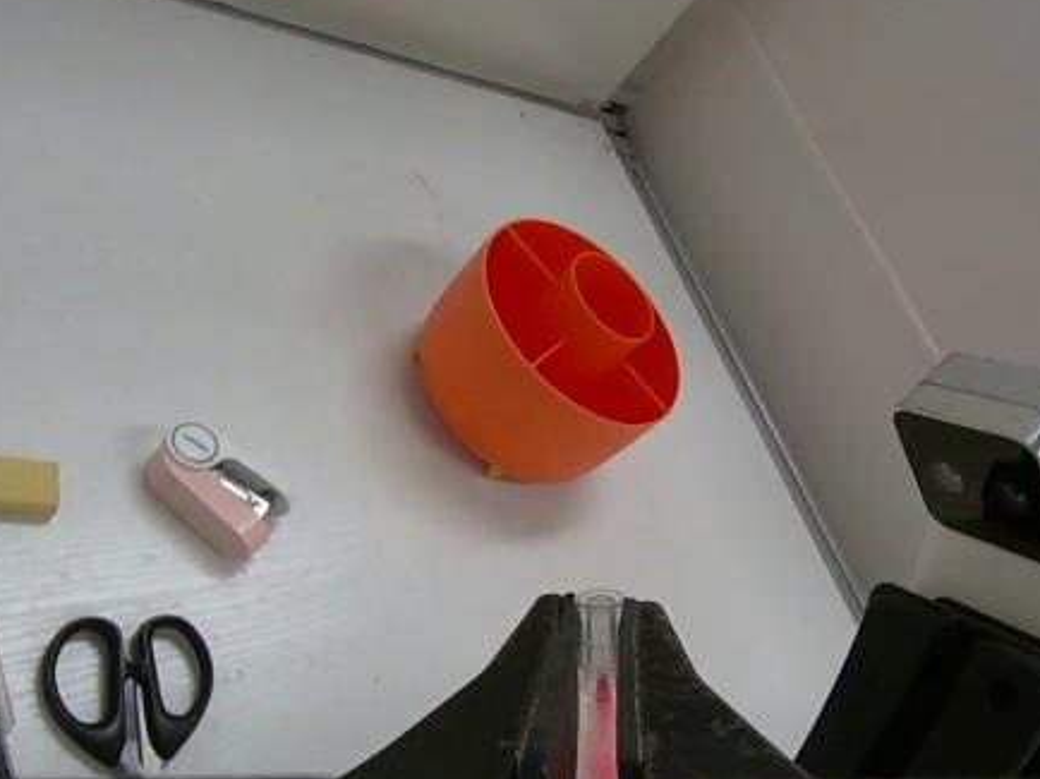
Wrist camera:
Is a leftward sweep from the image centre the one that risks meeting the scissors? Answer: yes
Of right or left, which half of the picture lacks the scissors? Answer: right
